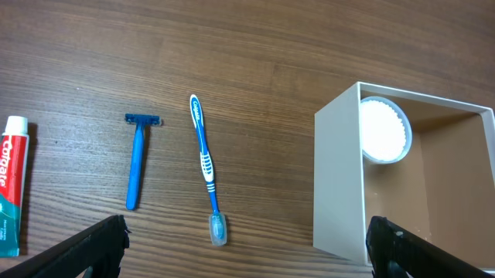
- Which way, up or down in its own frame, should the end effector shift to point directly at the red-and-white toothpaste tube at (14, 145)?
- It's down in the gripper's frame.
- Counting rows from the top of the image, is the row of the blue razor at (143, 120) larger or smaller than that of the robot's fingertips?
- The row number is smaller for the blue razor at (143, 120).
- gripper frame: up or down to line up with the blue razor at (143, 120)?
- In the end effector's frame, the vertical direction toward the blue razor at (143, 120) is down.
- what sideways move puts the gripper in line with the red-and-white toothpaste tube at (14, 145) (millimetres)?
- 245 mm to the left, more or less.
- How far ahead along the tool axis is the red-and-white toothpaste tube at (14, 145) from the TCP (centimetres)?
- It's 16.1 cm.
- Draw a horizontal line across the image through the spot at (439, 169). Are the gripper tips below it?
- Yes.
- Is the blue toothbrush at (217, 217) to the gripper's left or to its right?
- It's left for the blue toothbrush at (217, 217).
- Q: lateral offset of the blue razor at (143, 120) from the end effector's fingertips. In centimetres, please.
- 12.6 cm to the left, approximately.
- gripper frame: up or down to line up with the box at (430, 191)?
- In the gripper's own frame, pointing straight at the box at (430, 191) requires the gripper to move down.
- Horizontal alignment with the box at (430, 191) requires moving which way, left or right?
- Right for the box at (430, 191).
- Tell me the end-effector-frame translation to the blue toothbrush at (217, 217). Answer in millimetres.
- You'd move 34 mm to the left, 133 mm down and 148 mm forward.
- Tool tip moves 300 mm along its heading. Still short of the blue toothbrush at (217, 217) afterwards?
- no
